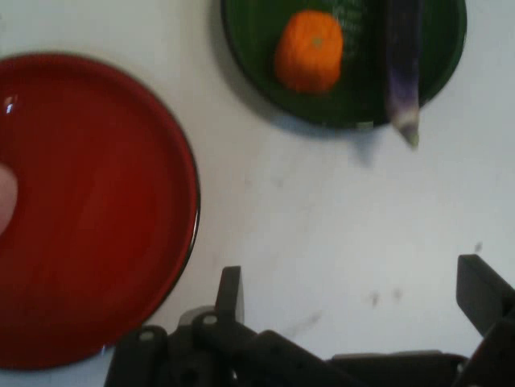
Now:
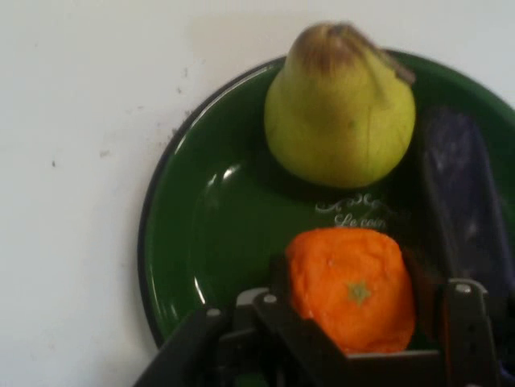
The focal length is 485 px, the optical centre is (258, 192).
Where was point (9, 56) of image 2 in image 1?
out of view
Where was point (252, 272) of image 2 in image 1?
[278, 28]
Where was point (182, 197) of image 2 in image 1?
out of view
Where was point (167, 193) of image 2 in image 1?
out of view
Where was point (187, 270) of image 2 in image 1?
[243, 16]
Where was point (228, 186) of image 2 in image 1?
out of view
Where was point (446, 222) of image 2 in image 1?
[392, 13]
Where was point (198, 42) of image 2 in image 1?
out of view
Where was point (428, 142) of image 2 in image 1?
out of view
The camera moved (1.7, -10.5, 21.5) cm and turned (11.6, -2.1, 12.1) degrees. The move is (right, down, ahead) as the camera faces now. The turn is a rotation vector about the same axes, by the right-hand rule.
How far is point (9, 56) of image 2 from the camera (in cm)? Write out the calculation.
Match in image 1: out of view, so can't triangulate
Estimated depth ≈ 32.1 cm
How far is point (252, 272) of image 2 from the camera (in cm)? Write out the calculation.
Match in image 1: (278, 28)
Lens distortion: small
With the camera's turn undone = (278, 28) rotated by (-11.6, 2.1, -12.1) degrees = (271, 129)
Shift in y = 129 - 272 = -143 px
Pixels from centre = 129 - 192 = -63 px
Depth = (focal length * move down - pixels from centre * move ahead) / shift = (485 * (-10.5) - (-63) * 21.5) / (-143) = (-5092.5 - (-1354.5)) / (-143) = -3738 / (-143) = 26.1 cm
